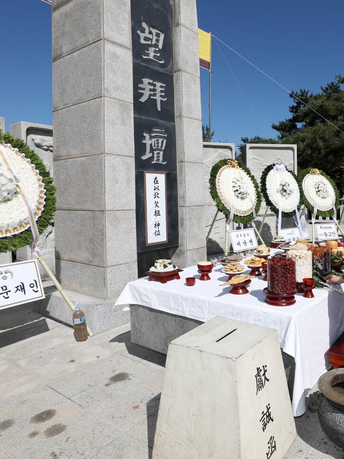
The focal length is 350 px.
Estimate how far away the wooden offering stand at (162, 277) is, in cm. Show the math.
Edge pixels: (147, 278), (180, 276)
Physical size ≈ 31.3 cm
Apparent size = √((180 - 147)² + (278 - 276)²) = 33 px
Distance = focal length × physical size / apparent size = 350 × 31.3 / 33 = 332.0 cm
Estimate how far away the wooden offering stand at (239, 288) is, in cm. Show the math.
Edge pixels: (230, 293), (251, 280)
Physical size ≈ 20.1 cm
Apparent size = √((251 - 230)² + (293 - 280)²) = 25 px
Distance = focal length × physical size / apparent size = 350 × 20.1 / 25 = 281.4 cm
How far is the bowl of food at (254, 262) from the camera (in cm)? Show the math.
Edge pixels: (243, 261), (265, 260)
Physical size ≈ 22.0 cm
Apparent size = √((265 - 243)² + (261 - 260)²) = 22 px
Distance = focal length × physical size / apparent size = 350 × 22.0 / 22 = 350.0 cm
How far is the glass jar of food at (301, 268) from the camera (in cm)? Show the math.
Edge pixels: (299, 249), (299, 283)
Physical size ≈ 26.8 cm
Apparent size = 283 - 249 = 34 px
Distance = focal length × physical size / apparent size = 350 × 26.8 / 34 = 275.9 cm
